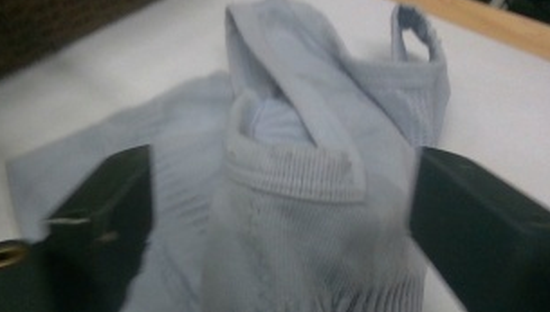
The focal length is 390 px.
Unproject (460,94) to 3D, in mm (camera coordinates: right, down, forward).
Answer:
(137, -46, 301)

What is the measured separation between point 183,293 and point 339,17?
27.7 cm

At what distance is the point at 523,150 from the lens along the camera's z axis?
0.887 feet

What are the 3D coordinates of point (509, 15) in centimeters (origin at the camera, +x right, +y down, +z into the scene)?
(23.9, -14.4, 41.7)

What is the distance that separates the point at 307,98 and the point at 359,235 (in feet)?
0.259

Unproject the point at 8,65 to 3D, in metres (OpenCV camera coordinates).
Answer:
(-0.196, -0.066, 0.270)

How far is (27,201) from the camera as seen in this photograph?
0.707 feet

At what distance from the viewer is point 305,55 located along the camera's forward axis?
9.20 inches

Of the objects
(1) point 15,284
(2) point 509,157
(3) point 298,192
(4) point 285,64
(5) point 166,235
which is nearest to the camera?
(1) point 15,284

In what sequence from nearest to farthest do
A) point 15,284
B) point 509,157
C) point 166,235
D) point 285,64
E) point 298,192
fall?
point 15,284 < point 298,192 < point 166,235 < point 285,64 < point 509,157

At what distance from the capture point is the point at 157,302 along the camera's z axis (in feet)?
0.601

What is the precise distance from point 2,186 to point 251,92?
15.9 centimetres

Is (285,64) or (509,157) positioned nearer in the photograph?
(285,64)

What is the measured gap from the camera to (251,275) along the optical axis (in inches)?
4.93

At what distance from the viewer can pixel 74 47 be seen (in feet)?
1.000

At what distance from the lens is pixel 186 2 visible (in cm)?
35.8

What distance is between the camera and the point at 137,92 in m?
0.278

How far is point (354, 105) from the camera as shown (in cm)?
21.7

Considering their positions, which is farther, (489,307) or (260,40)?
(260,40)

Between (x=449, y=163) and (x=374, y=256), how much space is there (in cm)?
5.9

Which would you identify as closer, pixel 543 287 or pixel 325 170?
pixel 543 287

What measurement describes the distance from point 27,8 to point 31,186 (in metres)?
0.133

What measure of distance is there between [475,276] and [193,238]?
0.491 ft
